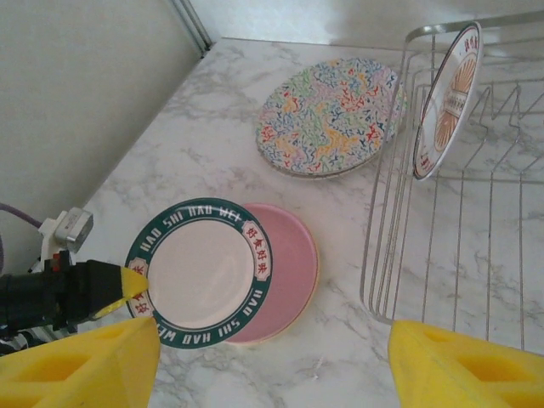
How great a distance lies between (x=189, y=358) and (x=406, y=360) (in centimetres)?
43.7

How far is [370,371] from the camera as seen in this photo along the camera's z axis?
1.230 feet

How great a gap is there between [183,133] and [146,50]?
0.257m

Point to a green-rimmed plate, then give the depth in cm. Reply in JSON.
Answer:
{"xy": [202, 280], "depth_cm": 40.1}

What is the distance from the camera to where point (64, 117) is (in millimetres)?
688

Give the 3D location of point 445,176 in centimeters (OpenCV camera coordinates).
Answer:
(23.9, -4.2, 45.7)

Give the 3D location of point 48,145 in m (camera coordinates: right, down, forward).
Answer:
(-0.458, -0.125, 0.681)

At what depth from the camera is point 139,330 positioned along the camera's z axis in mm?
82

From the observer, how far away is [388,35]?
0.594 m

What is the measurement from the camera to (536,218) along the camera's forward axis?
391mm

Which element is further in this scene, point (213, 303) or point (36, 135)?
point (36, 135)

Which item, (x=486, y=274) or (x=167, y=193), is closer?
(x=486, y=274)

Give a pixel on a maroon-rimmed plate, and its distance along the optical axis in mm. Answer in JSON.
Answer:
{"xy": [446, 102], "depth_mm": 428}

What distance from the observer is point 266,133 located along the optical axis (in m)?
0.591

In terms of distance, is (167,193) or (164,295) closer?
(164,295)

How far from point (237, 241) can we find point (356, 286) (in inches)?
6.39

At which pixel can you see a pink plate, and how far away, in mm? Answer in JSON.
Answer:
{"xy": [289, 280], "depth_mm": 443}

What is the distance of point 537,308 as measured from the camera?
349 millimetres

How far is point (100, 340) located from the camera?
76 millimetres

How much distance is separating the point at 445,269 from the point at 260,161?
336 millimetres
